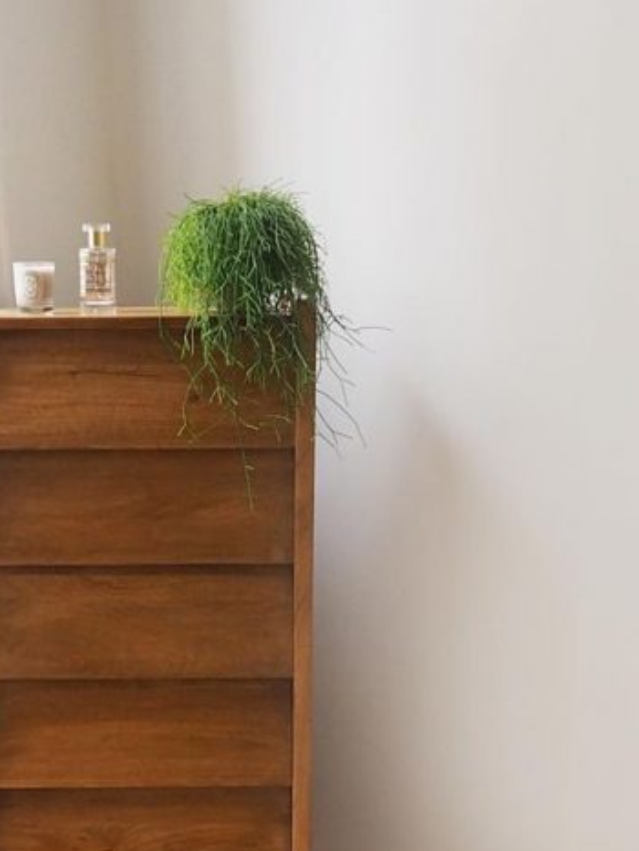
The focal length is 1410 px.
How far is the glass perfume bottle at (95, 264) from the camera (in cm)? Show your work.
Opposite edges: (97, 223), (97, 307)
Real size ≈ 12.2 cm
Size in the image = 307 - 223 = 84 px
Depth = focal length * real size / size in the image = 1410 * 12.2 / 84 = 204.8 cm
